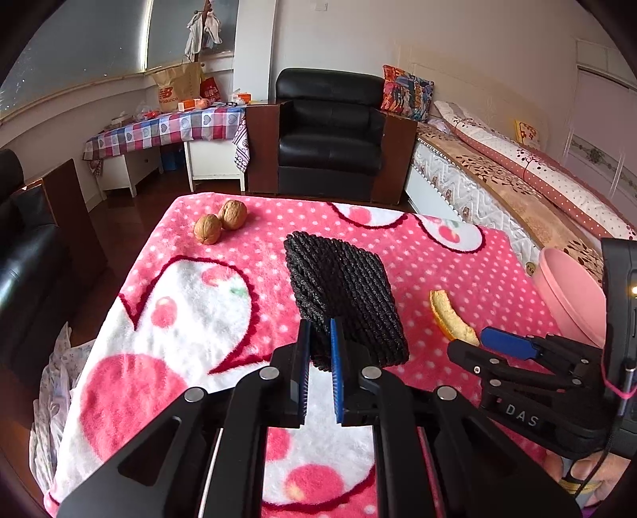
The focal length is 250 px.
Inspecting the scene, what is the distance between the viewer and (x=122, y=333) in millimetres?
155

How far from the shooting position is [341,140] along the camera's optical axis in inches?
47.49

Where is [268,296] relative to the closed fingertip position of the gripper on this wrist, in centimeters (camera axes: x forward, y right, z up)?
(8.3, -4.5, 0.5)

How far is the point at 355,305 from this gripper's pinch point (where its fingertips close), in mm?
31

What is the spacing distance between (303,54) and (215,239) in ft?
6.101

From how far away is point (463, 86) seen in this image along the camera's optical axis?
1.301 meters

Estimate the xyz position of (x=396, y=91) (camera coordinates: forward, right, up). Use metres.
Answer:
(1.287, 0.513, 1.147)

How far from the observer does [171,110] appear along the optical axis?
1210 millimetres

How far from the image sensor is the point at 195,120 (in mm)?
1065

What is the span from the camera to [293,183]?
1.315 meters

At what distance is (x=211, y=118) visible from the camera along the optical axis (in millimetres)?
1069

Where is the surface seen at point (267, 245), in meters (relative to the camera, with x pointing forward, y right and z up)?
(0.265, -0.057, 0.019)

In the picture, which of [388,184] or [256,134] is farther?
[388,184]

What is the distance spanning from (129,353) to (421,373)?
0.237 metres

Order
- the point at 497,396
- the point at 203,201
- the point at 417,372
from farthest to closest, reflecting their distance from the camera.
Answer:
the point at 203,201 > the point at 417,372 > the point at 497,396

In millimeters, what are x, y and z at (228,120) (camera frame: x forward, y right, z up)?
(1085, -487, 761)

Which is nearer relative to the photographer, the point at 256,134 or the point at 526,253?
the point at 526,253

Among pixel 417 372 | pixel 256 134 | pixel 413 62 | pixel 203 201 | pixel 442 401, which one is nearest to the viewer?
pixel 442 401

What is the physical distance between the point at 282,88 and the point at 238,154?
0.684 metres

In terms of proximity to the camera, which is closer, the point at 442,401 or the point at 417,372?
the point at 442,401

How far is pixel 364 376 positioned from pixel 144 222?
1.499 meters

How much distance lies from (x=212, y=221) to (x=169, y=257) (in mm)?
62

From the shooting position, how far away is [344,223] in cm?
30.5

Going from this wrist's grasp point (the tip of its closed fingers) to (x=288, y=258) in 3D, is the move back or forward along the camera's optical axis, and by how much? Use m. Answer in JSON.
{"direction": "forward", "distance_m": 0.026}

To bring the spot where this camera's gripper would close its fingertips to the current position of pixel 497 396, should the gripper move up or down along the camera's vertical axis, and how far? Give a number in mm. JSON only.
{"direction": "down", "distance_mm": 34}

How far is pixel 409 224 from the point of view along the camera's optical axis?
0.314 meters

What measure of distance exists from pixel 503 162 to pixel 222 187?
1561mm
